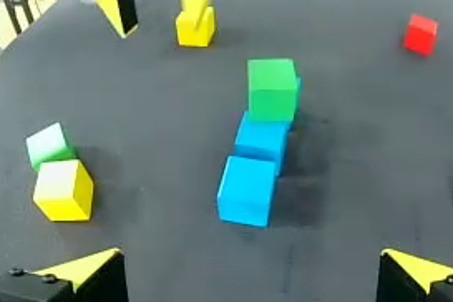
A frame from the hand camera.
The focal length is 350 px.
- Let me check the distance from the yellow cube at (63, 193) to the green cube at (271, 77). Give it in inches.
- 5.9 inches
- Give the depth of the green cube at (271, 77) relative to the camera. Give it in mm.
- 219 millimetres
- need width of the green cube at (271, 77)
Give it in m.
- 0.029 metres
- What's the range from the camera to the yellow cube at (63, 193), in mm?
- 189 millimetres
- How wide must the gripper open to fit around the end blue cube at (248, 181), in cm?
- 3.0 centimetres
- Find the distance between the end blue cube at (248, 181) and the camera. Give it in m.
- 0.201 metres
